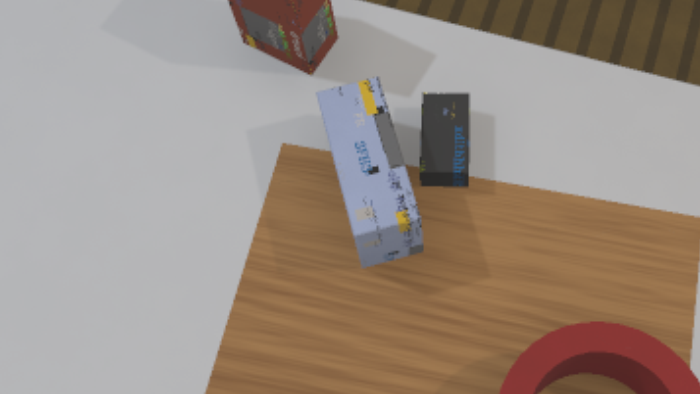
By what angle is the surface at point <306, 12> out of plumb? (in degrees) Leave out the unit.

0

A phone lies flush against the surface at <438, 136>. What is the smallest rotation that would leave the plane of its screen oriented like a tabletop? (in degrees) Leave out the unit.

0

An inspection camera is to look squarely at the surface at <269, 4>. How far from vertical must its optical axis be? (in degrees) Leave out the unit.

90

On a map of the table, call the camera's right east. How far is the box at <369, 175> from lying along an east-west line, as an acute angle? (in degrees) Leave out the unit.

76

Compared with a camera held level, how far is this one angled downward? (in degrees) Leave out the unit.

65

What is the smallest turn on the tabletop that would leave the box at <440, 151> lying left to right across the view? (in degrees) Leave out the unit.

86

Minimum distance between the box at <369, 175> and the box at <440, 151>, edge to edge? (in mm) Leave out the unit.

9

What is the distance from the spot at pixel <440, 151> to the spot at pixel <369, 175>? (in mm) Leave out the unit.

58

